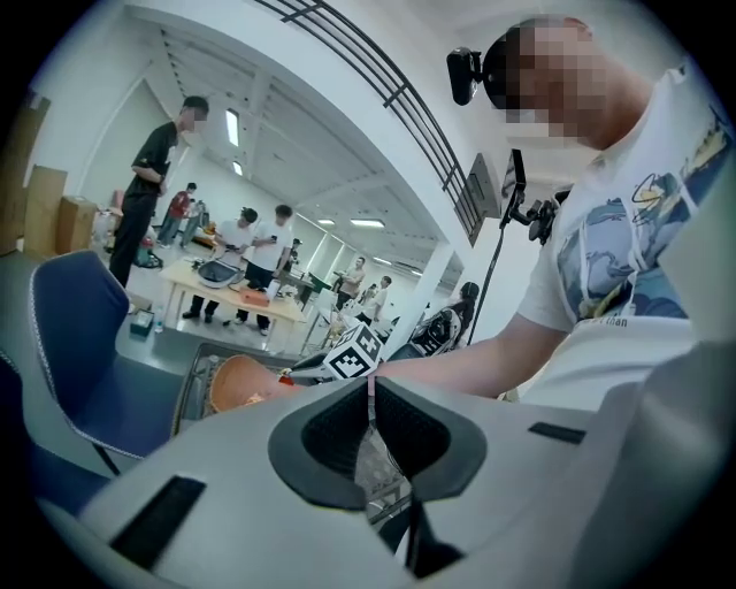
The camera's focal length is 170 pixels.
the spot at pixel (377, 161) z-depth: 1.72 m
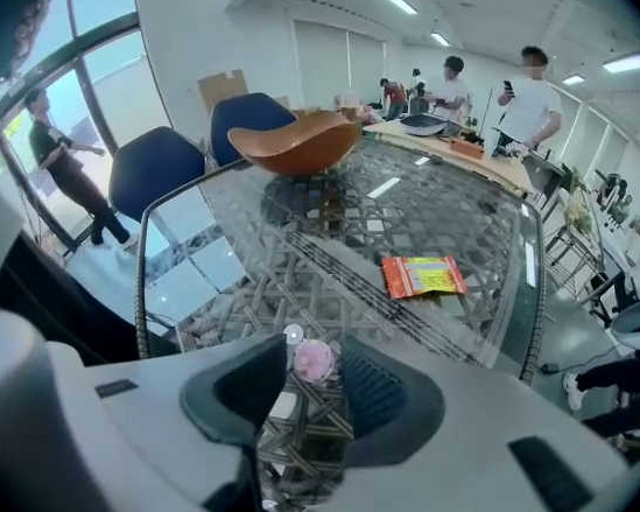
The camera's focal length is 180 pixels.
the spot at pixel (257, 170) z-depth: 0.38 m
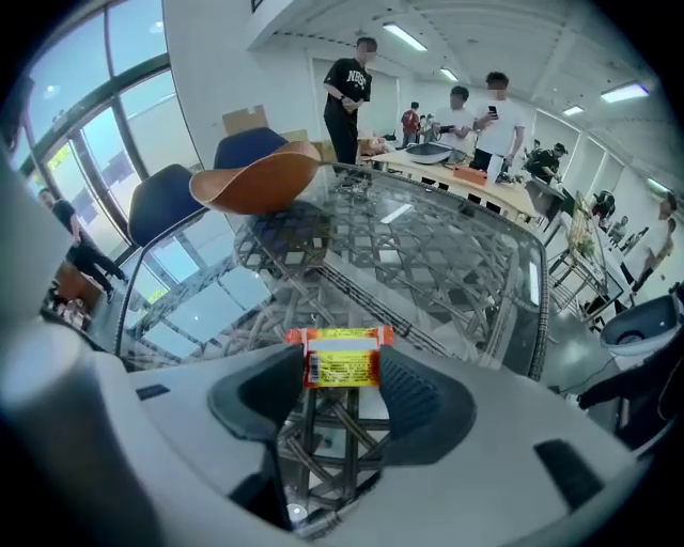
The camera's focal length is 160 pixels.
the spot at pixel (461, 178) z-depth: 0.92 m
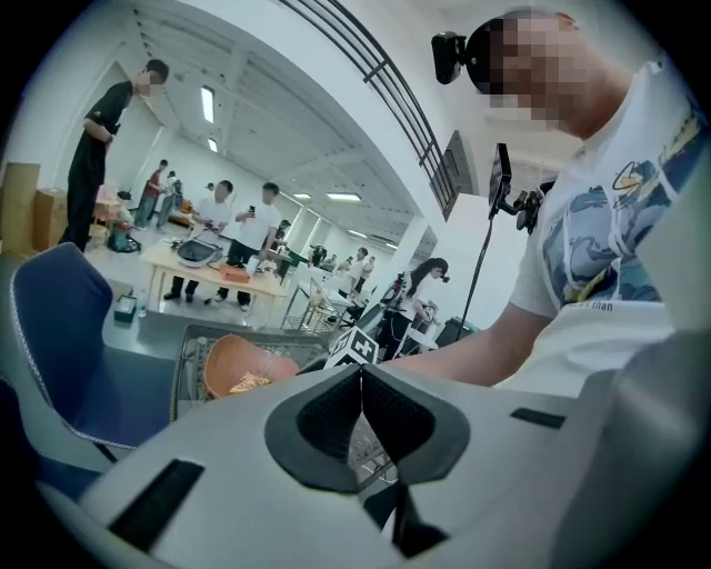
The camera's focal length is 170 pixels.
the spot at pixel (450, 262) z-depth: 3.10 m
